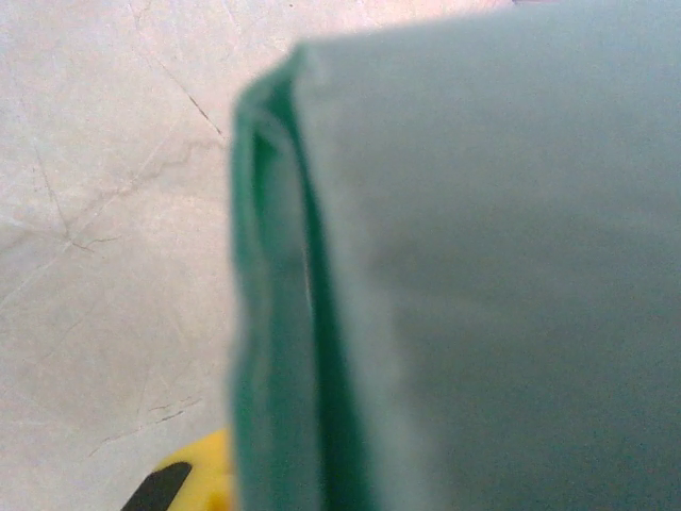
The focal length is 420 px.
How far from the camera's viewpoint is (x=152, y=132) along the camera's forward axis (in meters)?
0.146

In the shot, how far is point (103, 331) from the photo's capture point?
133 mm

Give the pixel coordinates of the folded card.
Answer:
(479, 277)

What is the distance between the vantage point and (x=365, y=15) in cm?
24.7

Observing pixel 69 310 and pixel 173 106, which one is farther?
pixel 173 106

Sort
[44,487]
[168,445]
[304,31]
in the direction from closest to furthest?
1. [44,487]
2. [168,445]
3. [304,31]

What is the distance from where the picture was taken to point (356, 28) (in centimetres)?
24.0

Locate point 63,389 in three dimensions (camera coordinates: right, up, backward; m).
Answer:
(-0.081, -0.040, -0.124)

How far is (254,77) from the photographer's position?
0.182 m

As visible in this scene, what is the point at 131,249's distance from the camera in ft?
0.460

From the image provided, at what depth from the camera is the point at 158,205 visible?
14.8cm

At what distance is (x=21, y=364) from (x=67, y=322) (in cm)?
1.6

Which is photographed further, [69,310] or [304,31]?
[304,31]

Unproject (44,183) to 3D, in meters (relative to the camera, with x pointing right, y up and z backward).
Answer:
(-0.085, 0.021, -0.121)

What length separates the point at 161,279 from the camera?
0.148 meters

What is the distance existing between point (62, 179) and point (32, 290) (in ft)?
0.111

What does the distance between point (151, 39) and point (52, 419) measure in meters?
0.129

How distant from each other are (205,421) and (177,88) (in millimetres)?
126
